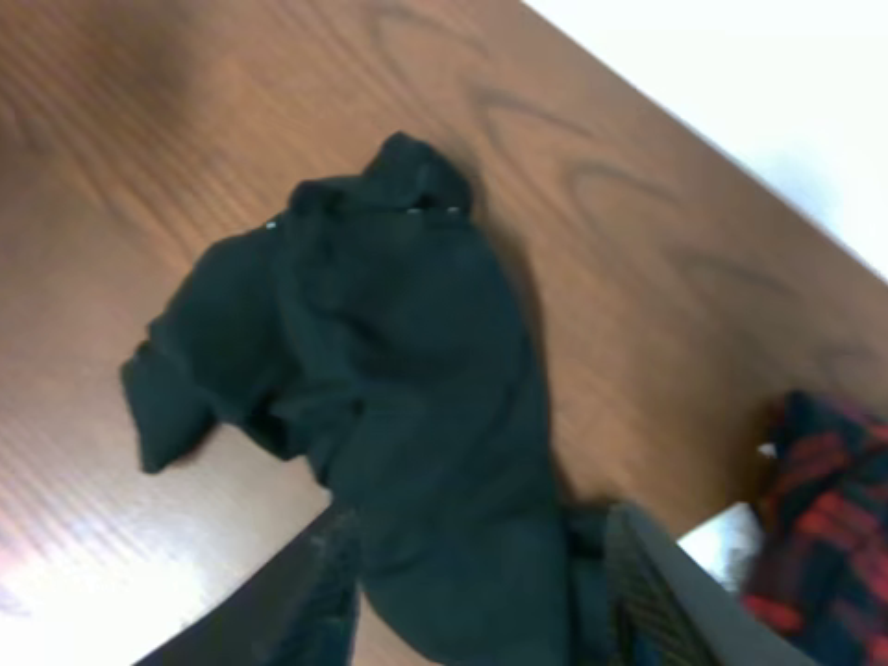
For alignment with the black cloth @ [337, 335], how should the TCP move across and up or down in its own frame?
left 84 mm, then down 74 mm

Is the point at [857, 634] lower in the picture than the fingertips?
yes

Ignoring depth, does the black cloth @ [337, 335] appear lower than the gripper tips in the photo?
no

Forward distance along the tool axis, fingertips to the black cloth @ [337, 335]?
roughly 238 mm

